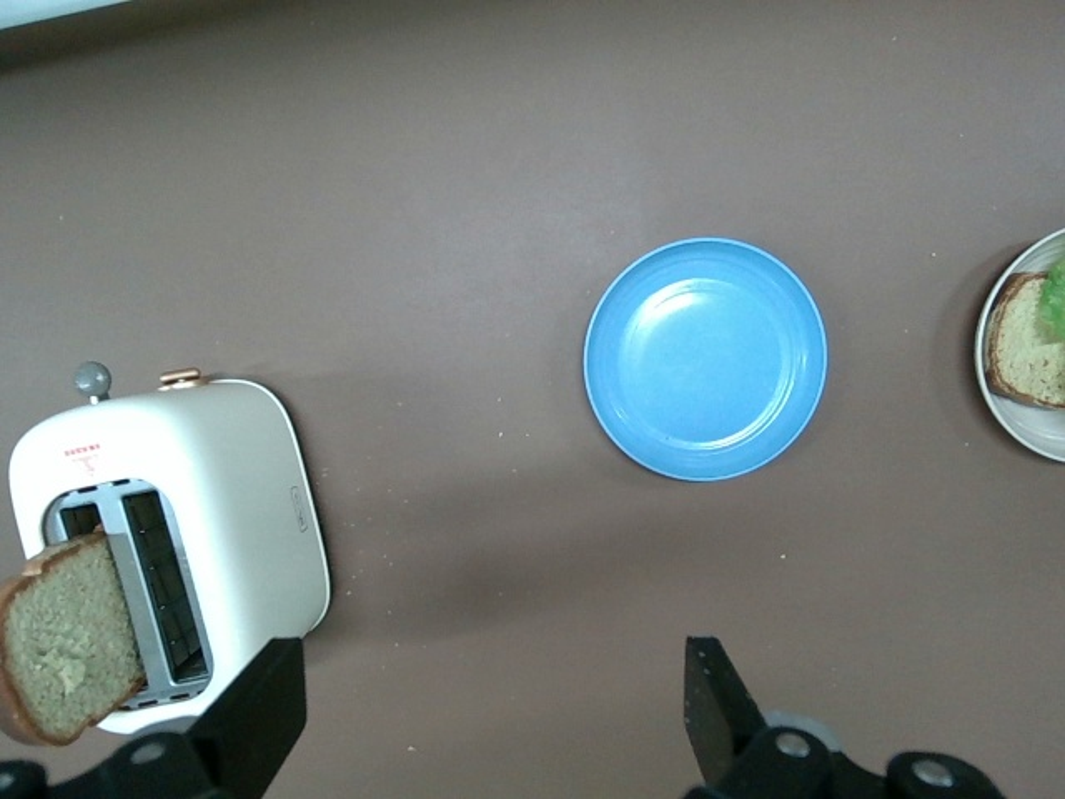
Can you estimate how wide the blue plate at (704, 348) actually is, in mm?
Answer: About 198 mm.
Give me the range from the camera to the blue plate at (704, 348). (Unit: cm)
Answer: About 53.9 cm.
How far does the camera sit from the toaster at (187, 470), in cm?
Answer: About 40.5 cm.
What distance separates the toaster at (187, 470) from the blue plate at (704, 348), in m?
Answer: About 0.395 m.
